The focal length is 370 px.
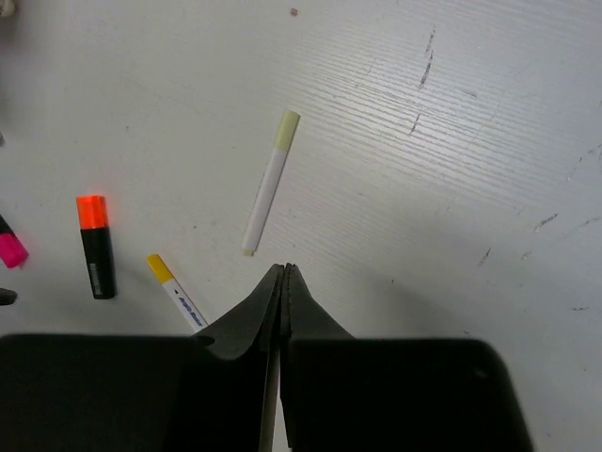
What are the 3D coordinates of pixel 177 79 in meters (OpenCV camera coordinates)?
(-0.109, -0.134, 0.323)

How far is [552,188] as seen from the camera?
23.4cm

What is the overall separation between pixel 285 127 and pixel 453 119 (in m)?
0.12

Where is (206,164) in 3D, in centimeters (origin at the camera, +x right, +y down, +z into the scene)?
(-8.3, -5.9, 32.2)

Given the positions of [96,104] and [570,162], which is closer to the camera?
[570,162]

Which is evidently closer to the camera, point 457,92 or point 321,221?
point 457,92

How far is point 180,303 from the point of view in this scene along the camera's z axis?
345 mm

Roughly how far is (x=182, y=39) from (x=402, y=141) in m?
0.21

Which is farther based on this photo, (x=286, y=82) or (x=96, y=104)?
(x=96, y=104)

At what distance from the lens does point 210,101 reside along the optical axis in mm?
314

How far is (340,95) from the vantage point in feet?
0.90

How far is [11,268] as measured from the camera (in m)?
0.43

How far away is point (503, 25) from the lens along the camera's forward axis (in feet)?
0.77

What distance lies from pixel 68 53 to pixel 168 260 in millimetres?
233

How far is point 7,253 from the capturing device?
0.41 m

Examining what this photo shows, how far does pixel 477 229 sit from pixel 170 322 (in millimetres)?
284

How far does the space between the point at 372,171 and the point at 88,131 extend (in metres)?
0.29

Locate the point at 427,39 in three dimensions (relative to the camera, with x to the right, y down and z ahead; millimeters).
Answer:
(86, -132, 250)

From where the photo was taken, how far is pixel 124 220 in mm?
363

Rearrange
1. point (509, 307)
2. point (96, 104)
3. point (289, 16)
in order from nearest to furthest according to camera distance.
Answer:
point (509, 307) < point (289, 16) < point (96, 104)

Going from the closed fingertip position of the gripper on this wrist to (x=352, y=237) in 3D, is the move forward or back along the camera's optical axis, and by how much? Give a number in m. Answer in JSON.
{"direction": "forward", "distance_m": 0.134}

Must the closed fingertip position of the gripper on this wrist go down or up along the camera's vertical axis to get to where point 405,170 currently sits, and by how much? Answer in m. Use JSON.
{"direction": "up", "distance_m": 0.060}

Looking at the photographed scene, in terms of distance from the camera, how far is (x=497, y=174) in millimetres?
244

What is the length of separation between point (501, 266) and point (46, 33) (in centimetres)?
47.2

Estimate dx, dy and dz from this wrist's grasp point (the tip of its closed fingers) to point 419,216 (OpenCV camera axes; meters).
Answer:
(0.092, -0.028, 0.115)

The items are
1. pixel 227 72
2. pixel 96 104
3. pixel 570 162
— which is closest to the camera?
pixel 570 162

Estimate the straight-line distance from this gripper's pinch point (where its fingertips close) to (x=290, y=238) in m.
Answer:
0.15
